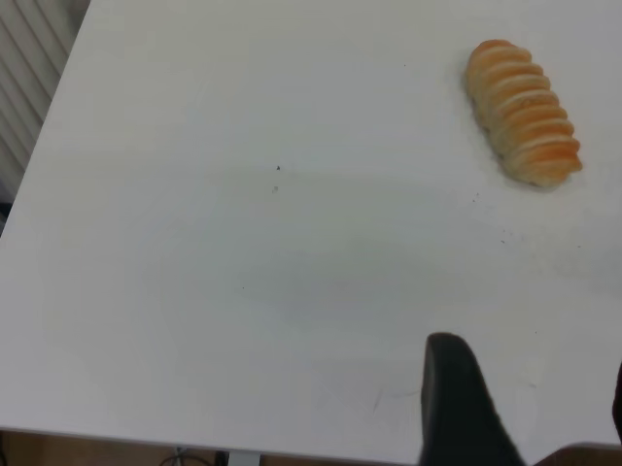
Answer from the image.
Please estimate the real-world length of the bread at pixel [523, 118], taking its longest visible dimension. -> Around 14 centimetres.
